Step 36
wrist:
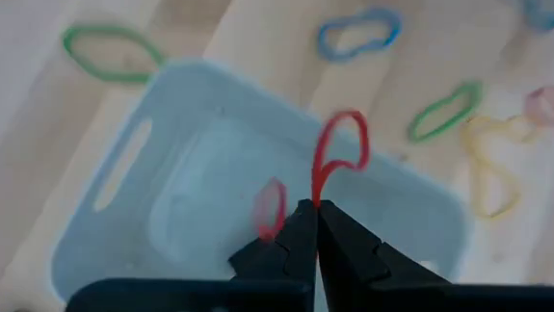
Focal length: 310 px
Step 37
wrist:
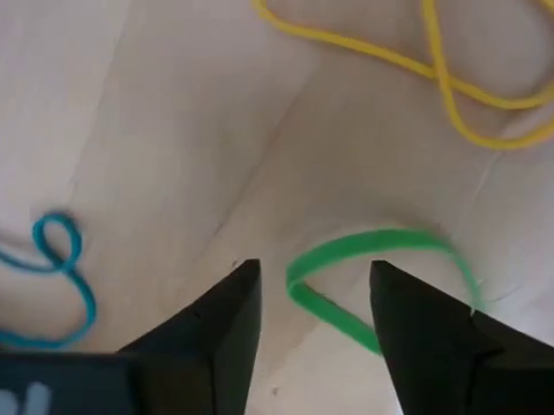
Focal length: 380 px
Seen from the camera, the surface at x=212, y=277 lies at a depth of twelve centimetres.
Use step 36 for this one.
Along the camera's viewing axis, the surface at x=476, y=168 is twenty-six centimetres out.
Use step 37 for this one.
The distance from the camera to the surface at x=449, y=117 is nine centimetres.
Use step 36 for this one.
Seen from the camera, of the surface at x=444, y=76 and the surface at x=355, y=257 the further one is the surface at x=444, y=76.
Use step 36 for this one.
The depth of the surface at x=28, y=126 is twenty-two centimetres.
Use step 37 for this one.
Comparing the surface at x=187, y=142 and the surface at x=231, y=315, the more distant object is the surface at x=187, y=142.
